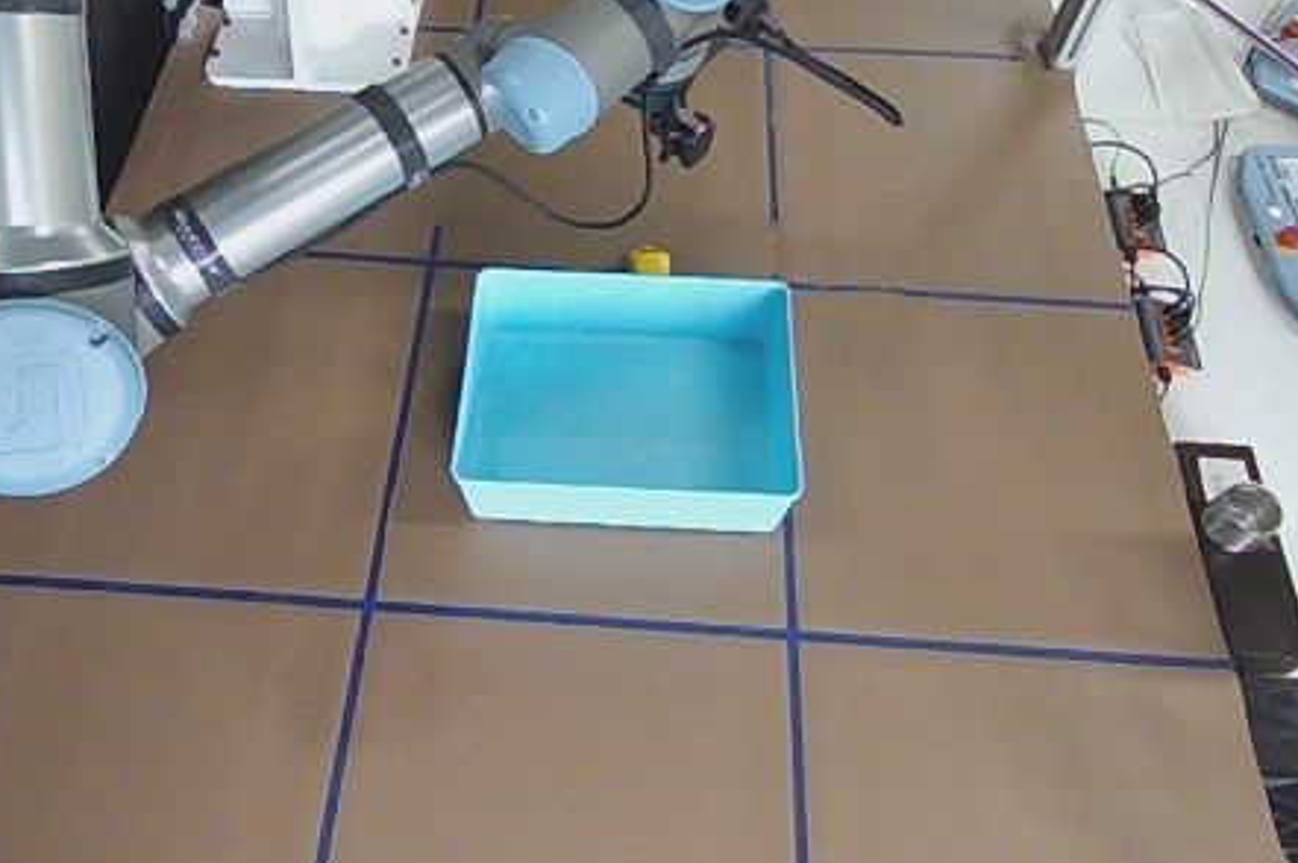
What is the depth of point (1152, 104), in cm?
155.7
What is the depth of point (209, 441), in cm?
112.3
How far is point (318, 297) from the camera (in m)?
1.225
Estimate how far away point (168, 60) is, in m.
1.443
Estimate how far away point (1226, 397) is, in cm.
127.0
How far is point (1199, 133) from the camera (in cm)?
151.5
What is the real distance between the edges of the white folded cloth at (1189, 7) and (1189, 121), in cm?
21.9
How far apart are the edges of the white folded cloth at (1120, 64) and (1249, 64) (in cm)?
17.5
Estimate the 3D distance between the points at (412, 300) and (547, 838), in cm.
57.3
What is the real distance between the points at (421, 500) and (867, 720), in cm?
46.5
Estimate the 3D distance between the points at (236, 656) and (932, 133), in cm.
101.0
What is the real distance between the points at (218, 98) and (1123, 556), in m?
1.171
